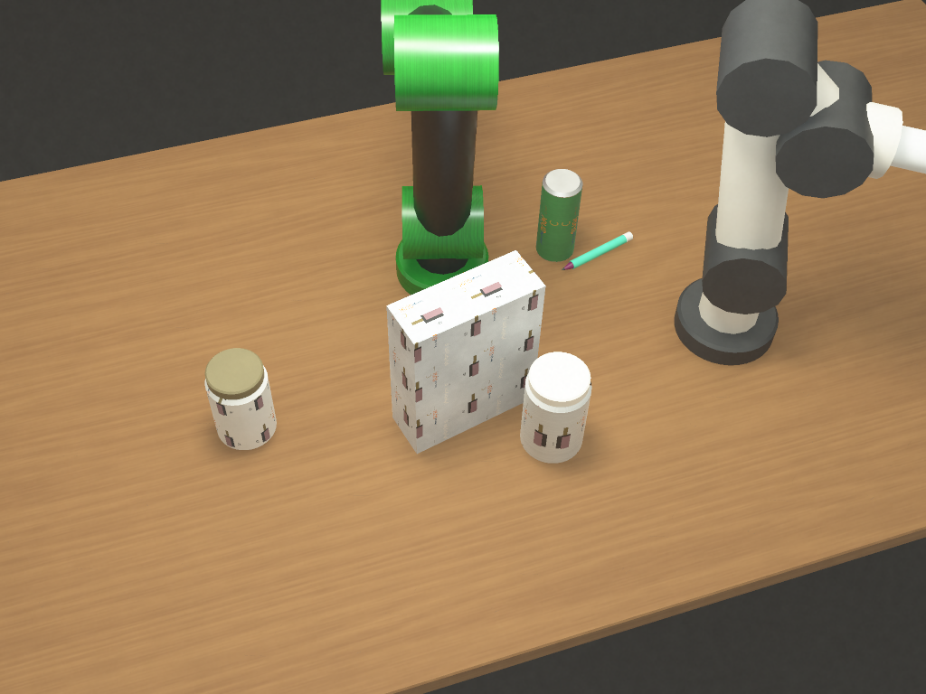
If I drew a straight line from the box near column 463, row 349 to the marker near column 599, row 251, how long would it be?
39 centimetres.
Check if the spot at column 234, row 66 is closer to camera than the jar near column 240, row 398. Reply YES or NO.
NO.
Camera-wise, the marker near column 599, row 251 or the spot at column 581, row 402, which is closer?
The spot at column 581, row 402.
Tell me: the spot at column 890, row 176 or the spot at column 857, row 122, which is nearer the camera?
The spot at column 857, row 122.
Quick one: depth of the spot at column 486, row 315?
127 centimetres.
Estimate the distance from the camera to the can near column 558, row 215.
153 centimetres.
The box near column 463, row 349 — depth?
130 centimetres.
